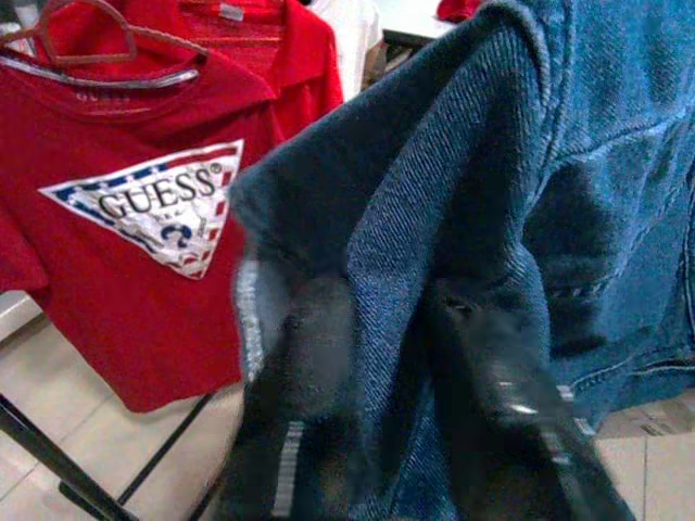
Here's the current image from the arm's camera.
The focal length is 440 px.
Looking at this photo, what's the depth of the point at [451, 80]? 0.084 m
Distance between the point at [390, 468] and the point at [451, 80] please 0.077 m
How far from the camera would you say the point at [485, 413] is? 0.061 m
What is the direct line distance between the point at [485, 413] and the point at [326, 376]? 0.022 m
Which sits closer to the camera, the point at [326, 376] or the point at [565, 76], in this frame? the point at [326, 376]
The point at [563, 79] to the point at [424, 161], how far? 0.030 m
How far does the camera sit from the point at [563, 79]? 0.084 m
